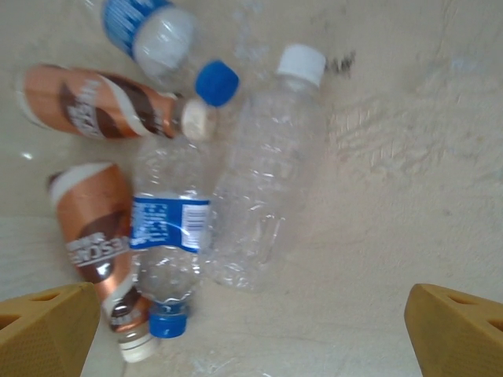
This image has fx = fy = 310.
A curtain drawn sideways across the camera's view hides the blue cap seen at (217, 82) sooner than the white cap seen at (302, 62). Was it drawn from the right or left?
[A] right
[B] left
=> B
Which side of the blue cap seen at (217, 82), left or right from the camera's view, is nearer to the white cap seen at (302, 62) for a hand to reach in?
[A] left
[B] right
=> B
